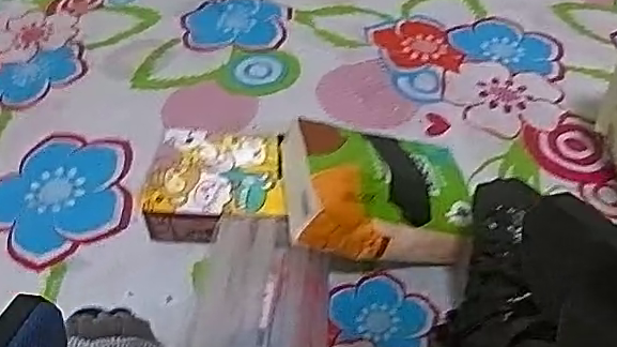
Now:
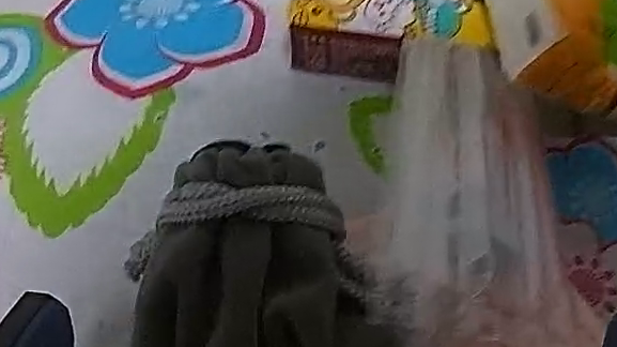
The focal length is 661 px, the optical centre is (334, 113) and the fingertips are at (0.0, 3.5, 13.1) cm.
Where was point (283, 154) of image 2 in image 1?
[123, 315]
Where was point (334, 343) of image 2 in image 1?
out of view
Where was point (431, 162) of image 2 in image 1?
[218, 312]
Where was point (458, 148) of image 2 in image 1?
[241, 299]
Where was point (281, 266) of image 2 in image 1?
out of view
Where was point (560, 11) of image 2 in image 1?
[319, 190]
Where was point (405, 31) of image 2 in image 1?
[223, 209]
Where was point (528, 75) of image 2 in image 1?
[305, 238]
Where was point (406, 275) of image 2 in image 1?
out of view
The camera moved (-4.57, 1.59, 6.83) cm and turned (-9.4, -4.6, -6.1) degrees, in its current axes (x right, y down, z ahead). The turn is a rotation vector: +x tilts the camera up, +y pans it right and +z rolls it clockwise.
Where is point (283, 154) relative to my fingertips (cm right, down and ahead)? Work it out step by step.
Same point in image 1: (123, 315)
Lens distortion: too large to triangulate
Depth by eye ~ 14.2 cm
Right of the camera = (x - centre x) * depth / focal length = (283 - 334) * 14.2 / 661 = -1.1 cm
Down from the camera = (y - centre y) * depth / focal length = (154 - 113) * 14.2 / 661 = 0.9 cm
Offset = (right, down, depth) - fingertips = (-1.1, 0.9, 14.2) - (0.0, 3.5, 13.1) = (-1.1, -2.6, 1.1) cm
Would closing now pinch that exact spot? no
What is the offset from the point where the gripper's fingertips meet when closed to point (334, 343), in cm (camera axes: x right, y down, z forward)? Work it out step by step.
Same point in image 1: out of view, so can't triangulate
Depth by eye ~ 12.0 cm
Right of the camera = (x - centre x) * depth / focal length = (334 - 334) * 12.0 / 661 = 0.0 cm
Down from the camera = (y - centre y) * depth / focal length = (343 - 113) * 12.0 / 661 = 4.2 cm
Offset = (right, down, depth) - fingertips = (0.0, 4.2, 12.0) - (0.0, 3.5, 13.1) = (0.0, 0.7, -1.1) cm
Would closing now pinch that exact spot? yes
